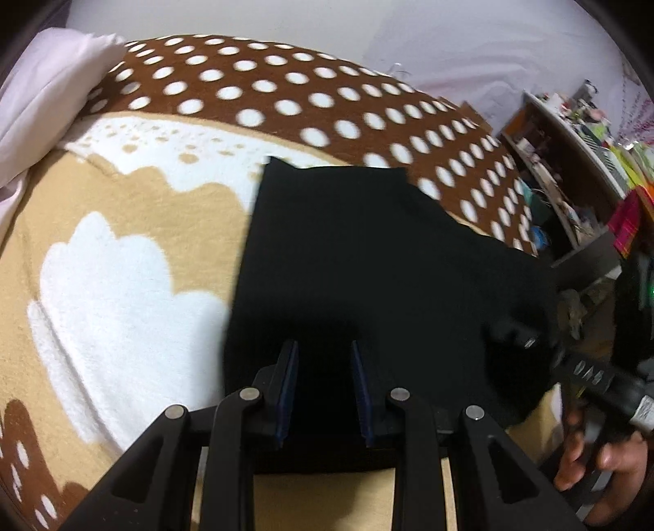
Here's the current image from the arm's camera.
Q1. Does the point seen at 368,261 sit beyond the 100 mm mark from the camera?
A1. Yep

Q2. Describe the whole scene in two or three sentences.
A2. A black cloth item is spread on a tan blanket with white shapes and a brown border with white polka dots. Black gripper jaws reach in from the bottom, and a hand is visible near another black device at the lower right. A cluttered shelf stands in the background at the upper right, and a pale pink cloth lies at the upper left.

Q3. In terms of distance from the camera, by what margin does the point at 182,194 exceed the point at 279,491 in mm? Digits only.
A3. 55

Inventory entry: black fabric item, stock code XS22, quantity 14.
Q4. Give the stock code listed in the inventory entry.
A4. XS22

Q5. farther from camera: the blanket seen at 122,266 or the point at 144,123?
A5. point at 144,123

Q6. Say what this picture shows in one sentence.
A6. A piece of black fabric lies on a tan and brown patterned blanket, with black gripper jaws reaching in from the bottom of the view.

